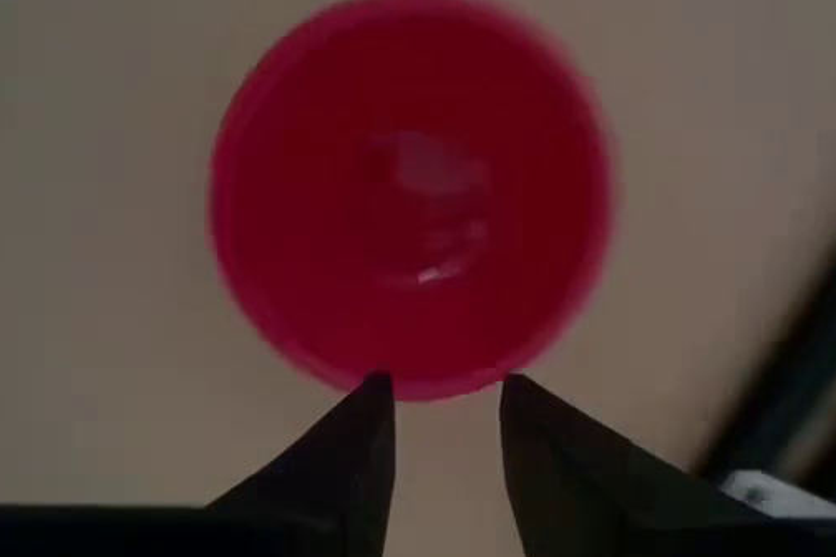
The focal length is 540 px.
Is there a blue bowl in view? no
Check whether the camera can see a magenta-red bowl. yes
